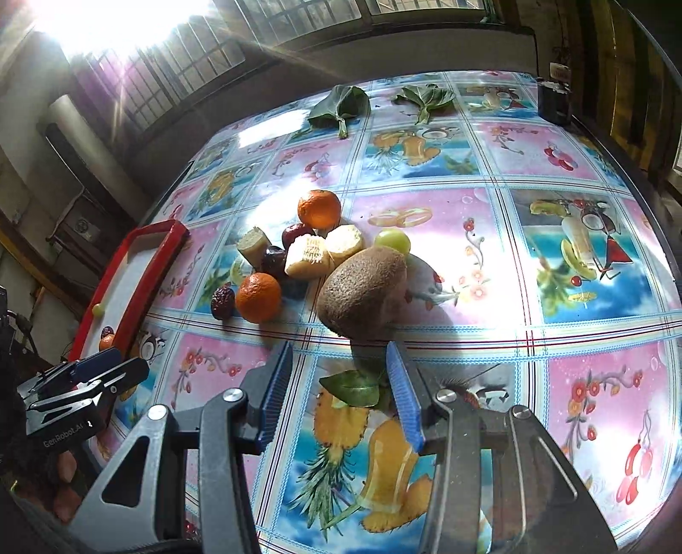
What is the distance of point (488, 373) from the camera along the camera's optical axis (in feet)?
0.40

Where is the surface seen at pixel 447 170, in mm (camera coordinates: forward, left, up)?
(224, -106, 108)

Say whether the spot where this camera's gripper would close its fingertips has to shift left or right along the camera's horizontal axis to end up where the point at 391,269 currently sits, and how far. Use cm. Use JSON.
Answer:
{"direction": "right", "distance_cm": 2.8}

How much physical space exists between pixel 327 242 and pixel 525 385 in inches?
6.23

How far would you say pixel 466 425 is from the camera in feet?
0.20

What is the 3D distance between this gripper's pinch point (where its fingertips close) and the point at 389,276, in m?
0.05

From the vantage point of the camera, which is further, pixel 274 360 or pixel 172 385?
pixel 172 385

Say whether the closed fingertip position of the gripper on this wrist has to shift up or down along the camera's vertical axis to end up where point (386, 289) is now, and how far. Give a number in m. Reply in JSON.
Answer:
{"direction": "up", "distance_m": 0.032}

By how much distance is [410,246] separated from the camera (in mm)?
188

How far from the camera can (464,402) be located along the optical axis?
0.232ft

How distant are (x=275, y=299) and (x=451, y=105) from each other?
0.37 meters

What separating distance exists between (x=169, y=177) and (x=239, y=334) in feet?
6.35

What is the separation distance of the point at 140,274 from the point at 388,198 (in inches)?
14.55

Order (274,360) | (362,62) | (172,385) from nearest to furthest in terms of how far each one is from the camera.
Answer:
(274,360) → (172,385) → (362,62)

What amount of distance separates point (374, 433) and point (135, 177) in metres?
2.25

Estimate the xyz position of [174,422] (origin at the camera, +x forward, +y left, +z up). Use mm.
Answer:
(61, 51, -44)

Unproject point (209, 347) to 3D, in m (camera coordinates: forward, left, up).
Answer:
(0.199, 0.109, -0.056)

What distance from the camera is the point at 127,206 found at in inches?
55.05

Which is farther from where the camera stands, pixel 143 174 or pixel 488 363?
pixel 143 174

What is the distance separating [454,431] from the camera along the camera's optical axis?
58 millimetres

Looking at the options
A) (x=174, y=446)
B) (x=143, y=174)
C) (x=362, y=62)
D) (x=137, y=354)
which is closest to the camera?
(x=174, y=446)

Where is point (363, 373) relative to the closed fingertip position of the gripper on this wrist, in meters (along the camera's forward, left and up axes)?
(0.020, -0.014, -0.018)

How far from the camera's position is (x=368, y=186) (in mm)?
244

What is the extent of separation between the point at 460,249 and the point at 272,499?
0.689 ft

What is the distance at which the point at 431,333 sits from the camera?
149 millimetres

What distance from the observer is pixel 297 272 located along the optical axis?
0.607ft

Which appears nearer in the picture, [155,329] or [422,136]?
[155,329]
